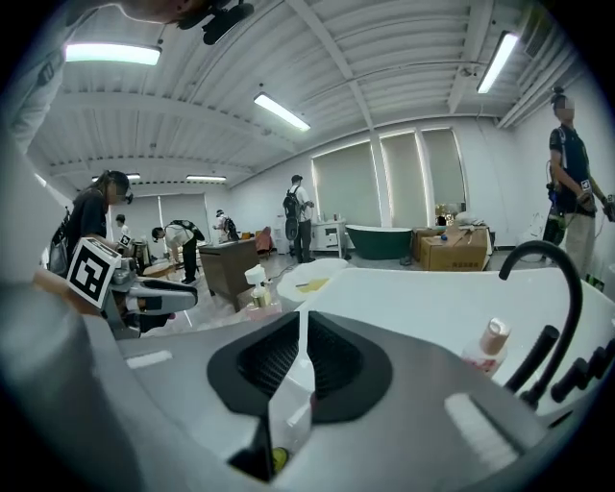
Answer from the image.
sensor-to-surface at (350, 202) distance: 3.08 m.
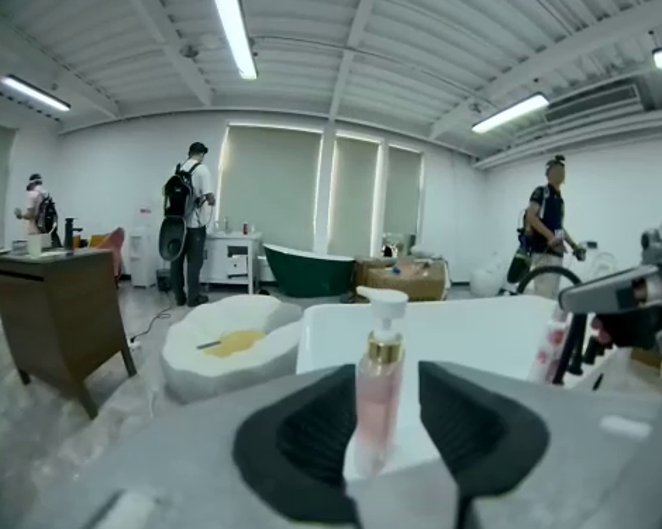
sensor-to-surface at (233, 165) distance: 2.93 m.
